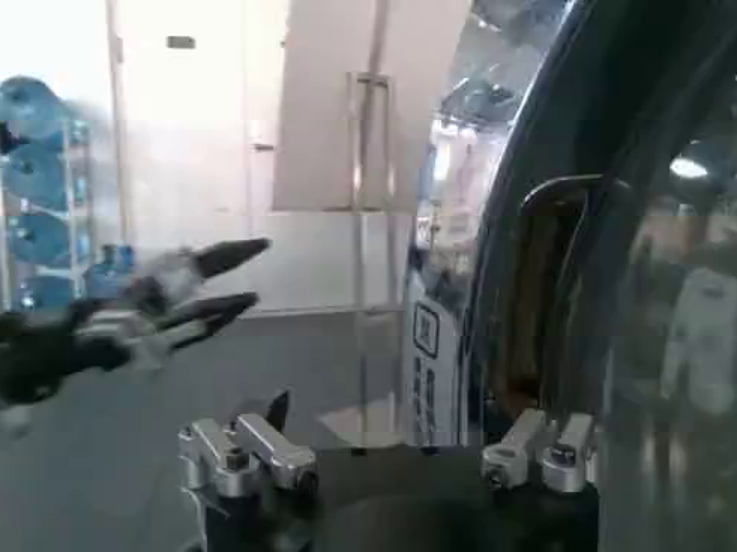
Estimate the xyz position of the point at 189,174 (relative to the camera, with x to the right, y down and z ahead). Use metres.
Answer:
(-1.046, -0.591, 2.851)

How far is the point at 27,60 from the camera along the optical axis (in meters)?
2.518

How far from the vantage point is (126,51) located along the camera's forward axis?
265.0cm

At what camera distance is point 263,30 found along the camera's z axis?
9.308ft

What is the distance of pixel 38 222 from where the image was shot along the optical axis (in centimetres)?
240.8

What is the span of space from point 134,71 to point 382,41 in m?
1.959

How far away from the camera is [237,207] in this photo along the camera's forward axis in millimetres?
2965

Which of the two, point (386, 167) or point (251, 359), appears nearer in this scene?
point (386, 167)

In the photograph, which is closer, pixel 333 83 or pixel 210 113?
pixel 333 83

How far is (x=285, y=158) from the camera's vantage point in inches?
51.14

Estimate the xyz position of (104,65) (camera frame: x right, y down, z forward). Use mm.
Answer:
(-1435, -1143, 2627)

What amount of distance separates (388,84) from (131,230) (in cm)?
201.0

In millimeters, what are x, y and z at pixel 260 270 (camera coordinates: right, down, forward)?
(-675, -31, 3053)

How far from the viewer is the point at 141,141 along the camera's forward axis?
274.3cm

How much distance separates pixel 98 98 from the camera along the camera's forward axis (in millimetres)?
2643

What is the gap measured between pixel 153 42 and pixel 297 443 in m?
2.404

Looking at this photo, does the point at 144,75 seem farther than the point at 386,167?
Yes

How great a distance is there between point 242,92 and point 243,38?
0.299 meters

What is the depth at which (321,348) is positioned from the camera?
7.831 feet

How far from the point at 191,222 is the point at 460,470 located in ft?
9.765

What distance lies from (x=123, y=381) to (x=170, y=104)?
1.659 m
